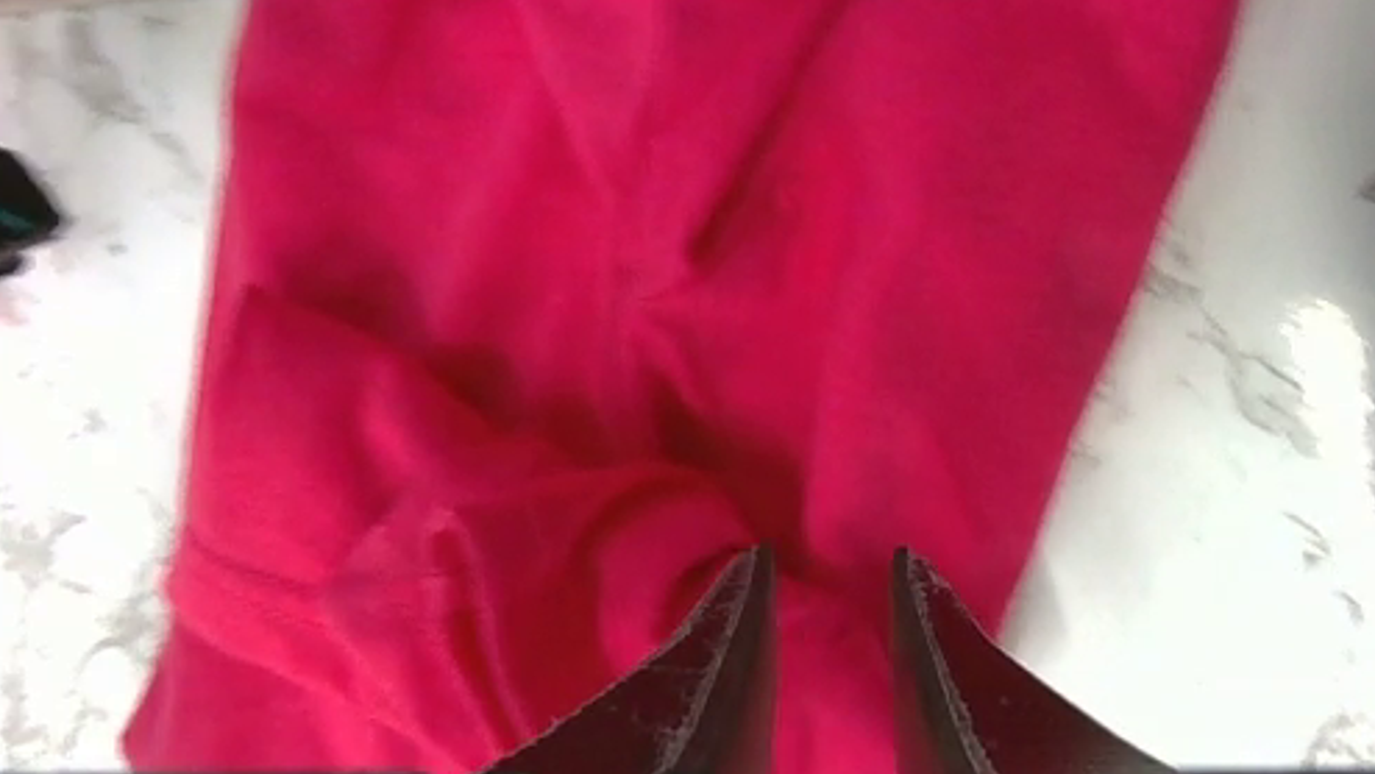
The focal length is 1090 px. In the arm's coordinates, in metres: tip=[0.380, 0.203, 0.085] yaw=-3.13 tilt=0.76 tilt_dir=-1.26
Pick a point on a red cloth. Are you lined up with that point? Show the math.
Red cloth: at (716, 118)
Spot straight below the gripper: (908, 502)
Offset right in the image ≈ -0.031 m
Offset up in the image ≈ 0.068 m
Image right, in the arm's axes = (cos(yaw), sin(yaw)) = (cos(-3.13), sin(-3.13)) = (-1.000, -0.012)
Image up, in the arm's axes = (-sin(yaw), cos(yaw)) = (0.012, -1.000)
Move = offset right × image right + offset up × image up = -0.031 × (-1.000, -0.012) + 0.068 × (0.012, -1.000) = (0.032, -0.068) m
Target = tip + move = (0.380, 0.203) + (0.032, -0.068) = (0.412, 0.135) m
Distance to move = √(0.032² + (-0.068)²) = 0.075 m
Lined up (within 0.02 m)? 0.075 ≥ 0.02, so no
